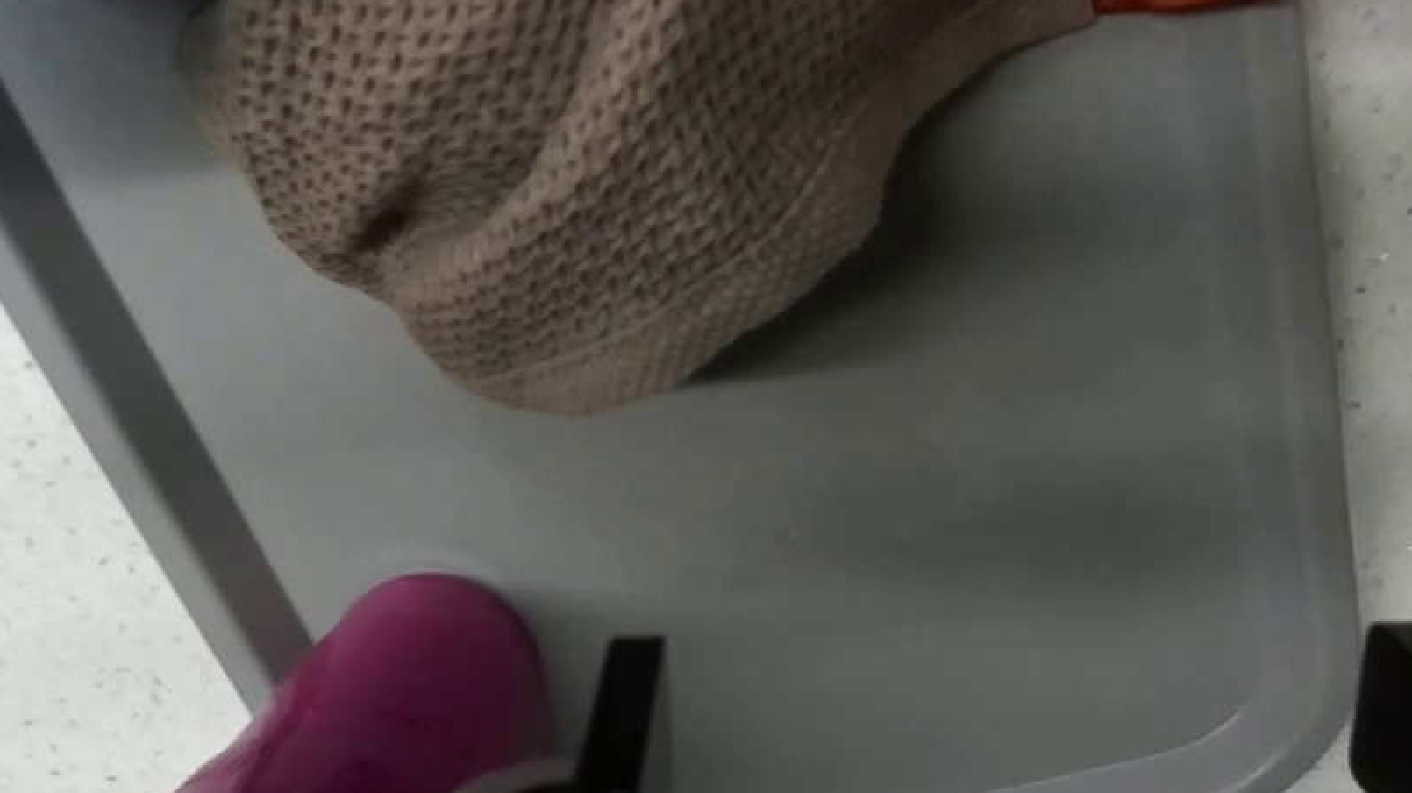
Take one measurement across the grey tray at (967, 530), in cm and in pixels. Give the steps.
True size ~ 31.8 cm
Opposite edges: (83, 428), (1339, 458)
Apparent size = sqrt((1339 - 83)**2 + (458 - 428)**2) = 1256 px
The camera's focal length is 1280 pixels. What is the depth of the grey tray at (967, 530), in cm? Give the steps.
Depth = focal length * true size / apparent size = 1280 * 31.8 / 1256 = 32.4 cm
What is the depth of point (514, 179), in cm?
24.2
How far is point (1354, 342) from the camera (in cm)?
32.8
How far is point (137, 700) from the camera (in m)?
0.389
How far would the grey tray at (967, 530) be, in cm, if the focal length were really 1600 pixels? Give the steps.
Depth = focal length * true size / apparent size = 1600 * 31.8 / 1256 = 40.5 cm
